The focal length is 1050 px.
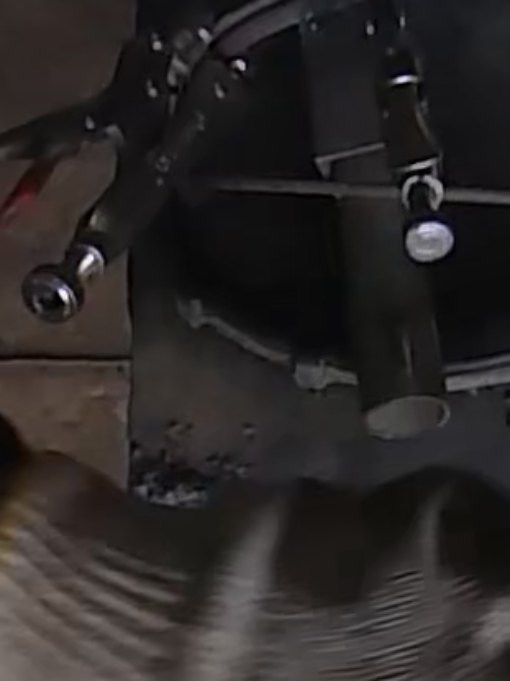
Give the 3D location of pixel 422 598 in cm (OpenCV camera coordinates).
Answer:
(3.7, 5.7, 23.2)

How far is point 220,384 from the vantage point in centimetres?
44.1

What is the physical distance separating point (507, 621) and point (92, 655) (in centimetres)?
9.1

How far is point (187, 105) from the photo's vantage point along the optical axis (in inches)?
14.75

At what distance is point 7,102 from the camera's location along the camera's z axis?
1841mm

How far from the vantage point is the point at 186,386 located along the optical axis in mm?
441

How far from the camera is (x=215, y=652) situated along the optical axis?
0.22 m

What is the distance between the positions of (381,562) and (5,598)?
0.08 meters

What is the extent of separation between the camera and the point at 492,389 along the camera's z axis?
0.41 meters

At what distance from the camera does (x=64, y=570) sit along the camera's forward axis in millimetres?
238

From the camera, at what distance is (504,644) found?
0.752 ft

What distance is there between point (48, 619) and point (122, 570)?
1.8 centimetres

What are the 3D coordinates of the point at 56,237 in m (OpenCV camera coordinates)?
(-0.306, -0.162, 1.701)

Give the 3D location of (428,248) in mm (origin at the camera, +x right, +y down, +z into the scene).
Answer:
(45, -24, 270)

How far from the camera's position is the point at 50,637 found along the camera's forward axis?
0.759 ft

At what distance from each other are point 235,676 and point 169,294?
0.842 feet
